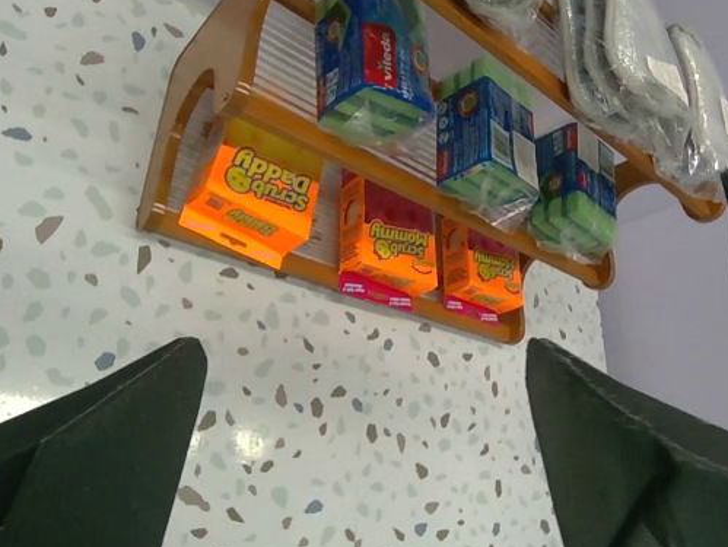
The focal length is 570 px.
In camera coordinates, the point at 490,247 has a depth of 69cm.
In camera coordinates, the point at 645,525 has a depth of 8cm.
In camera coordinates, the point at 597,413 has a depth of 10cm.
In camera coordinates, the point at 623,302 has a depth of 97cm.
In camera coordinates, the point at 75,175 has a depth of 47cm.
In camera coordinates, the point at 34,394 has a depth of 41cm.
